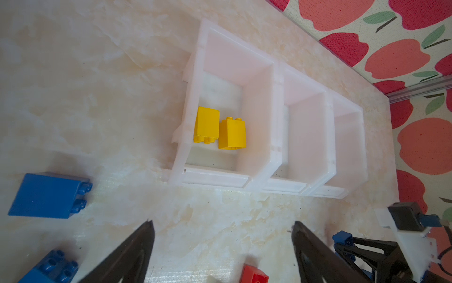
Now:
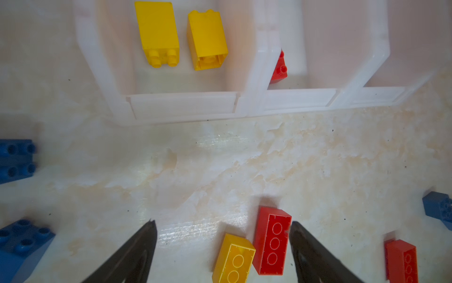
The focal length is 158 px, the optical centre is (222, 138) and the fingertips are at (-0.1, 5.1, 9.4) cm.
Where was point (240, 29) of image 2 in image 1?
[258, 140]
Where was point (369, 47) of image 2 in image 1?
[325, 166]
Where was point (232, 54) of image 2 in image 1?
[247, 148]
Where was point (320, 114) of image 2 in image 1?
[293, 194]
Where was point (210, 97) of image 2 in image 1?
[233, 176]
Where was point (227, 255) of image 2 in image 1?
out of view
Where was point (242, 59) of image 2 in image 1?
[256, 157]
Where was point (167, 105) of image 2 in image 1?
[206, 177]
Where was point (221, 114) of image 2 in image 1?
[235, 187]
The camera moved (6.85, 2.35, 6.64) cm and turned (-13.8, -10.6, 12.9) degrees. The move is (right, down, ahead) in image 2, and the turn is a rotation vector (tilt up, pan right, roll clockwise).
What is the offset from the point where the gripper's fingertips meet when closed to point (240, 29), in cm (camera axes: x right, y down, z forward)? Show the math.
Match in image 1: (258, 140)
Lens distortion: small, but non-square pixels can throw off triangulation
Depth ≈ 13.7 cm
Right of the camera ≈ 1.6 cm
Down from the camera ≈ -8.8 cm
Offset = (right, down, depth) − fingertips = (1.6, -8.8, 13.7) − (-0.1, 5.1, 9.4) = (1.7, -13.9, 4.3) cm
Between the fingers? no
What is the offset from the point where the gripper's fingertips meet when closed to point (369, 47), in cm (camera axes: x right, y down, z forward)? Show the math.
Match in image 1: (325, 166)
Lens distortion: small, but non-square pixels can throw off triangulation
Depth ≈ 15.1 cm
Right of the camera ≈ 14.1 cm
Down from the camera ≈ -8.1 cm
Offset = (right, down, depth) − fingertips = (14.1, -8.1, 15.1) − (-0.1, 5.1, 9.4) = (14.2, -13.2, 5.7) cm
Between the fingers? no
